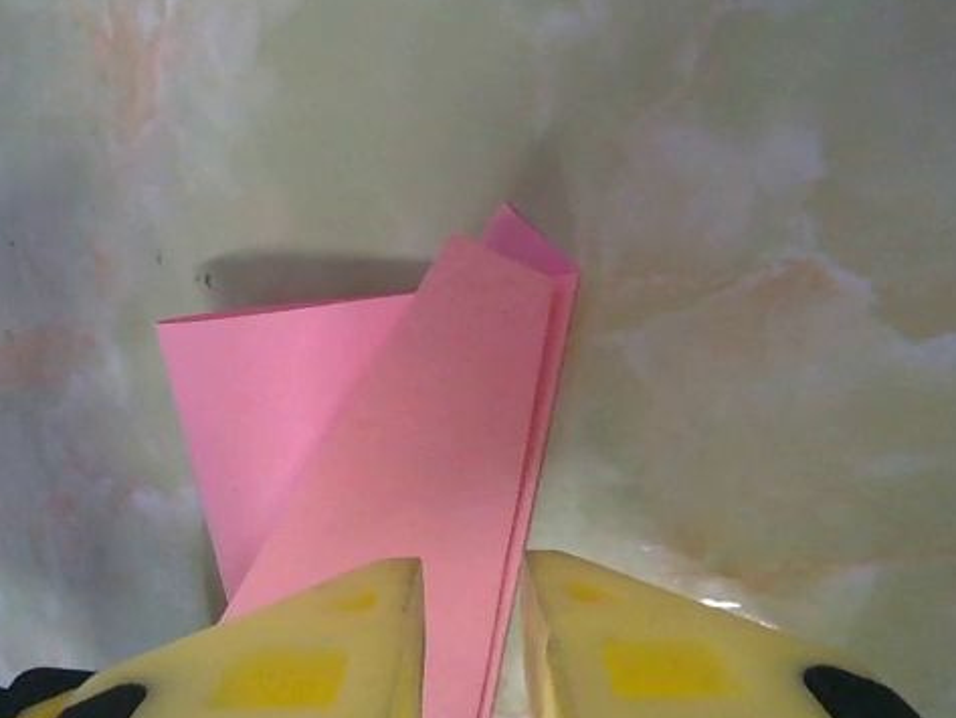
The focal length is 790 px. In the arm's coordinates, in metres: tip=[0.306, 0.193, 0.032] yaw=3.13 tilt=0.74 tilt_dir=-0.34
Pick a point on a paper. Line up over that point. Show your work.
Paper: at (362, 431)
Spot straight below the gripper: (565, 524)
Gap right in the picture ≈ -0.036 m
Gap up in the picture ≈ 0.006 m
Picture right, in the arm's axes = (cos(yaw), sin(yaw)) = (cos(3.13), sin(3.13)) = (-1.000, 0.012)
Picture up, in the arm's axes = (-sin(yaw), cos(yaw)) = (-0.012, -1.000)
Move = gap right × picture right + gap up × picture up = -0.036 × (-1.000, 0.012) + 0.006 × (-0.012, -1.000) = (0.036, -0.006) m
Goal = tip + move = (0.306, 0.193) + (0.036, -0.006) = (0.342, 0.187) m
Distance to move = √(0.036² + (-0.006)²) = 0.036 m
Already lined up (within 0.02 m)? 0.036 ≥ 0.02, so no
